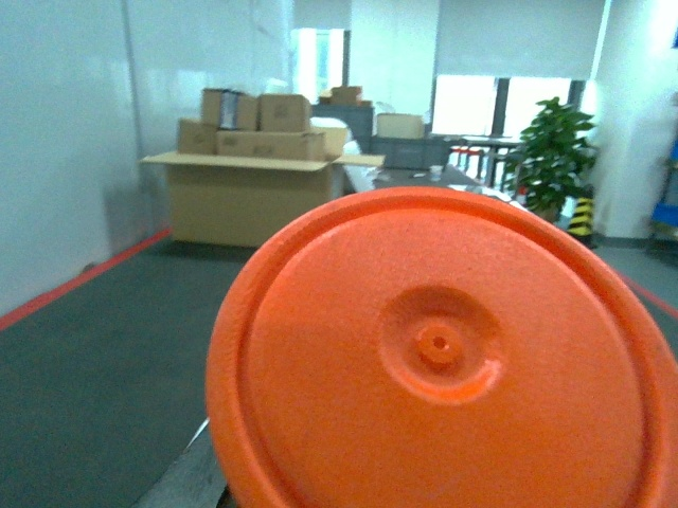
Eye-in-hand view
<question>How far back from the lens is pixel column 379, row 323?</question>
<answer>7.1 cm.</answer>
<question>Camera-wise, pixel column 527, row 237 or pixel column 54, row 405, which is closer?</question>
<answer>Pixel column 527, row 237.</answer>
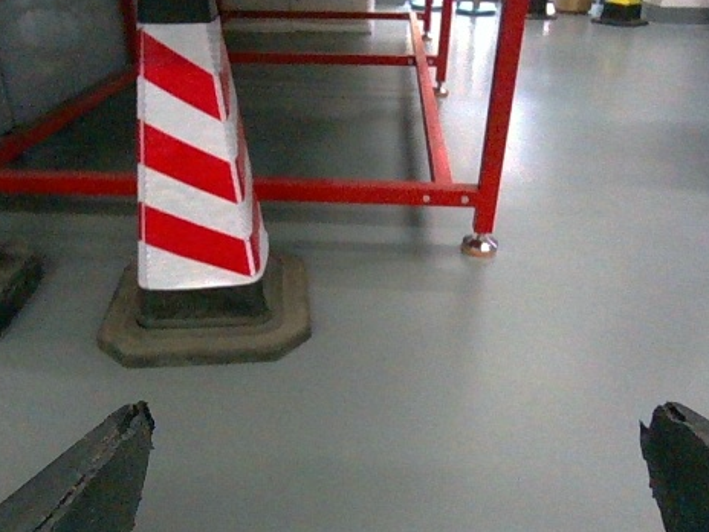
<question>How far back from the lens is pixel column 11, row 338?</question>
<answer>105.8 cm.</answer>
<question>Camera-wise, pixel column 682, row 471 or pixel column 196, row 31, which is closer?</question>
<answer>Pixel column 682, row 471.</answer>
